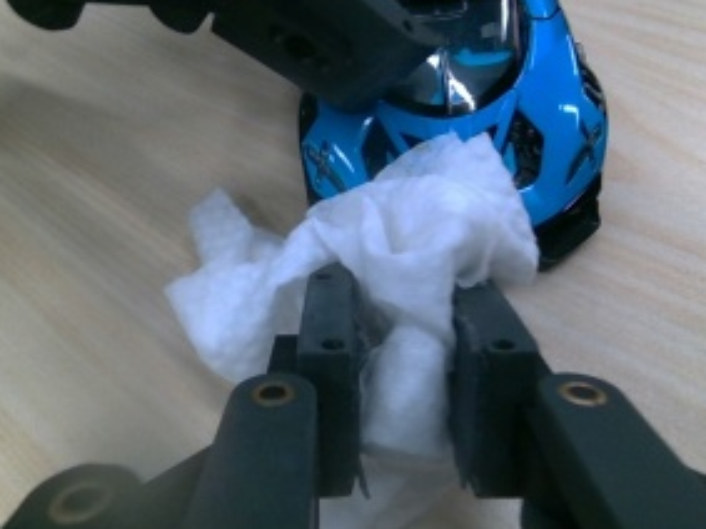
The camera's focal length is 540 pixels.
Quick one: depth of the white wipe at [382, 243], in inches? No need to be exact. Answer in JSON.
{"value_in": 3}
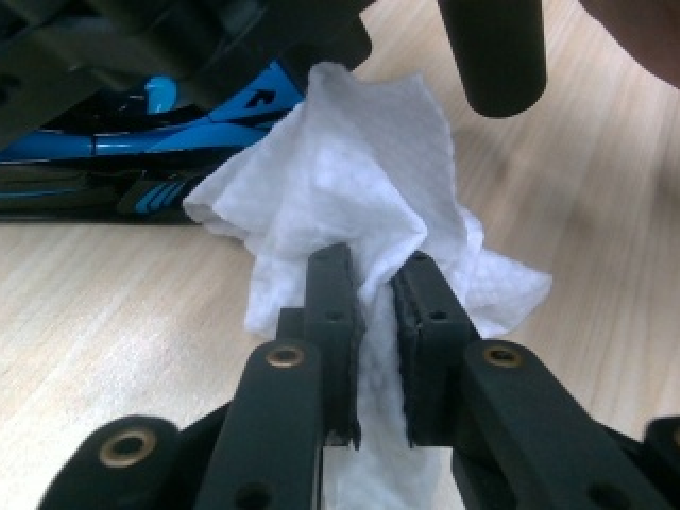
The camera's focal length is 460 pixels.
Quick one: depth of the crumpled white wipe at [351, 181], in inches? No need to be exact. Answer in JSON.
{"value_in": 3}
